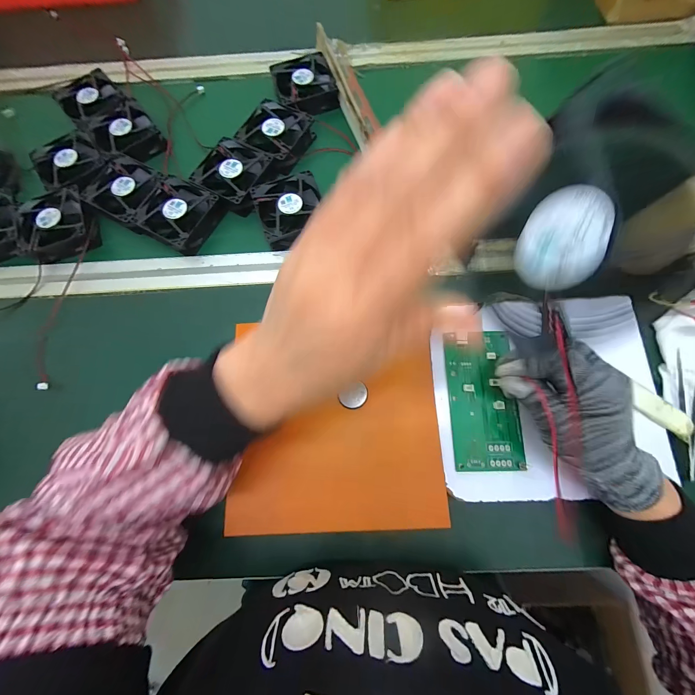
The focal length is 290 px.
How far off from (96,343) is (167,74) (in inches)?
16.66

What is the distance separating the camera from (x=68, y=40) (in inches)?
19.87

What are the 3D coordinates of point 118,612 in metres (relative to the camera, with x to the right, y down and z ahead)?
(-0.137, 0.158, 0.176)

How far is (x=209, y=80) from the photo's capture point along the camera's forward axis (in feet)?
1.442

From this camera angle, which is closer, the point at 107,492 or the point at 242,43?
the point at 107,492

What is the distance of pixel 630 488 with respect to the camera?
0.729ft

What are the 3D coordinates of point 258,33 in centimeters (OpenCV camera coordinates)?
(-23.7, -83.5, 78.3)

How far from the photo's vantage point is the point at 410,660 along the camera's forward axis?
0.179 m

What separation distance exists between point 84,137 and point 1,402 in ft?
1.160

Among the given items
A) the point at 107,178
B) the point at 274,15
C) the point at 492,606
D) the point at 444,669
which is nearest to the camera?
the point at 444,669

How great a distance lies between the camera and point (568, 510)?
29.9 cm

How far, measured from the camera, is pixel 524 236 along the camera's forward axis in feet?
0.384

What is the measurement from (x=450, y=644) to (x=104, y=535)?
0.232 m

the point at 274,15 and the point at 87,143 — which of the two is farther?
the point at 274,15

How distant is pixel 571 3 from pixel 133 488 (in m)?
0.879

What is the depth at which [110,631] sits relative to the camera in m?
0.168

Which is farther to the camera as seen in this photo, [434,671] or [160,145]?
[160,145]

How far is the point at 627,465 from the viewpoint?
0.220 meters

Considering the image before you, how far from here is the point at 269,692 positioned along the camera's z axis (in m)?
0.162

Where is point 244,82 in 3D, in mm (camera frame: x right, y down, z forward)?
(-157, -405, 449)

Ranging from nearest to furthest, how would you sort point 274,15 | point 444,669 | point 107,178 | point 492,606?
point 444,669 < point 492,606 < point 107,178 < point 274,15

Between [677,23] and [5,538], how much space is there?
945 millimetres

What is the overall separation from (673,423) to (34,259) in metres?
0.710
